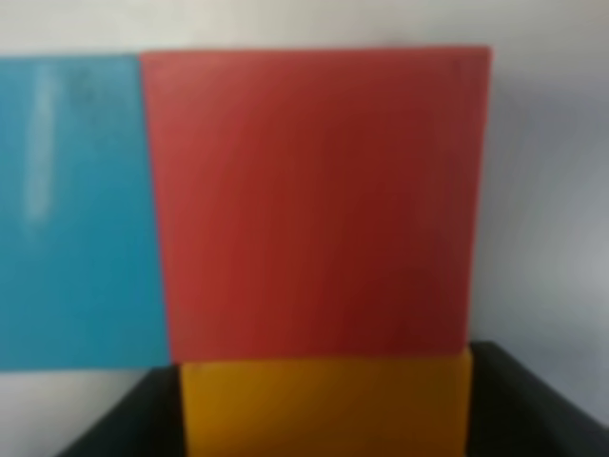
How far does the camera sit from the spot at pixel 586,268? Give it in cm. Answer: 12.5 centimetres from the camera.
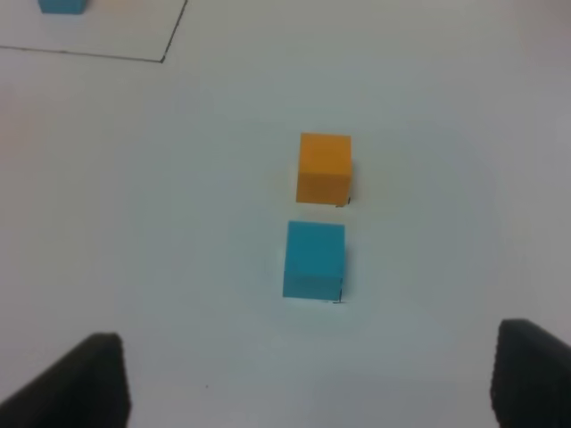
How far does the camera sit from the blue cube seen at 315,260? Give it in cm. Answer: 36.6 centimetres from the camera.
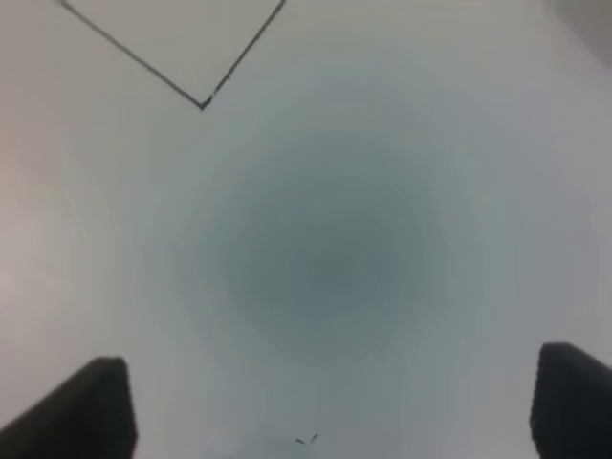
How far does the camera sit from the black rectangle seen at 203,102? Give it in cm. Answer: 37.5 centimetres from the camera.
